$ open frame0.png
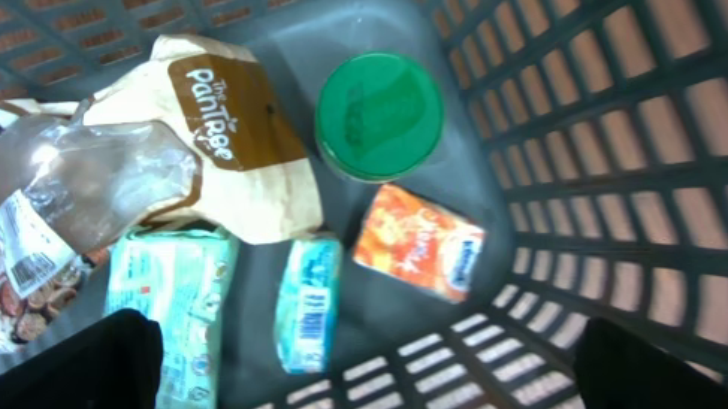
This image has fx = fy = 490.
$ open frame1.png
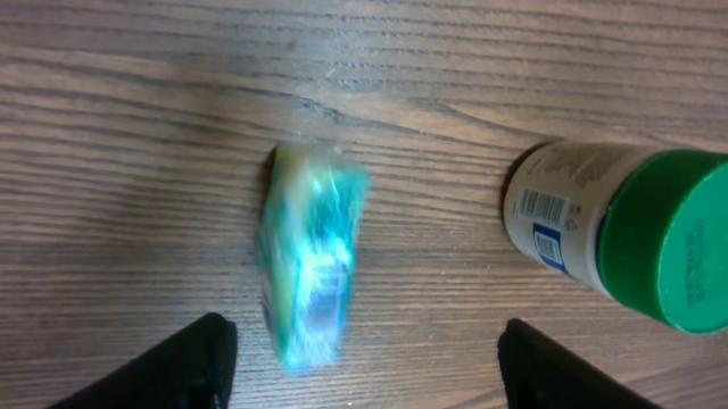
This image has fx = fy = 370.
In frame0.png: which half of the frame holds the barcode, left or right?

left

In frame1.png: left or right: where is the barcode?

right

